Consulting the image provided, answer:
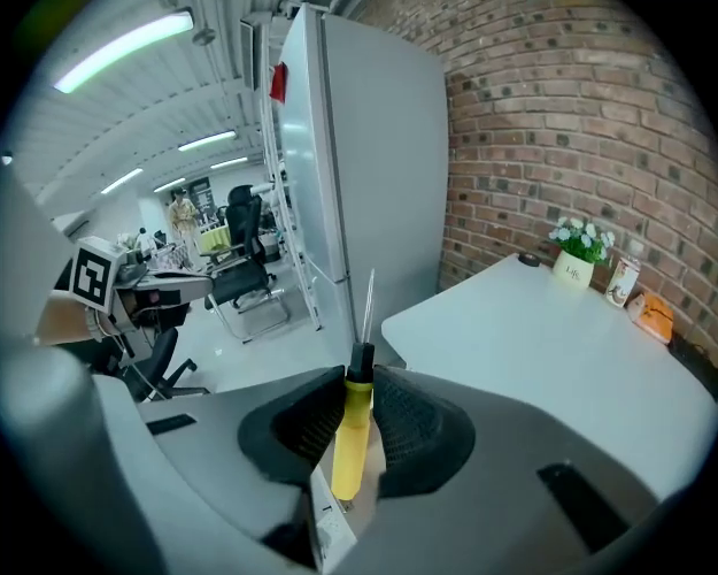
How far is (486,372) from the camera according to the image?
201mm

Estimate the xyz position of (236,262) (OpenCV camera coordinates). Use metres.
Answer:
(-0.782, -0.154, 0.963)

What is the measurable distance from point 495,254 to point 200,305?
2.84 meters

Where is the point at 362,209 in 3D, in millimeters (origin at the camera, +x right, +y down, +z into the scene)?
(10, -225, 476)

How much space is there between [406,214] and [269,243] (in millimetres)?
2649

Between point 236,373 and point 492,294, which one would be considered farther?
point 236,373

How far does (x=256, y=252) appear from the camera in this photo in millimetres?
1588

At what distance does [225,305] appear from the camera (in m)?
1.71

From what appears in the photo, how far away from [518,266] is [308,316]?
143.7 centimetres

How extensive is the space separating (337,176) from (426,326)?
407mm

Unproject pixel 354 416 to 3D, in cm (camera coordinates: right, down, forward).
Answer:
(-0.3, 8.7, 10.2)

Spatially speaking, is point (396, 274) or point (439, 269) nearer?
point (396, 274)

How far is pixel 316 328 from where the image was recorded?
1.31 meters

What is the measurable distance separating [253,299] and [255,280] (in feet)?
2.57

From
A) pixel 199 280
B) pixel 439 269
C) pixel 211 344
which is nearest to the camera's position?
pixel 199 280

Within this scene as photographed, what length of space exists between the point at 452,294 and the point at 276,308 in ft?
5.33

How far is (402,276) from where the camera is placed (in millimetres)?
692

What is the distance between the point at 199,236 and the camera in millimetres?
2125

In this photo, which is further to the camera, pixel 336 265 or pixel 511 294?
pixel 336 265

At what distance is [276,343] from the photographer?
1233mm

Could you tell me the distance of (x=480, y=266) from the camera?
67.4 cm

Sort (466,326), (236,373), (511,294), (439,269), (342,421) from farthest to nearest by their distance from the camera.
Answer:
(236,373) → (439,269) → (511,294) → (466,326) → (342,421)

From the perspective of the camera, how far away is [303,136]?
0.37 meters
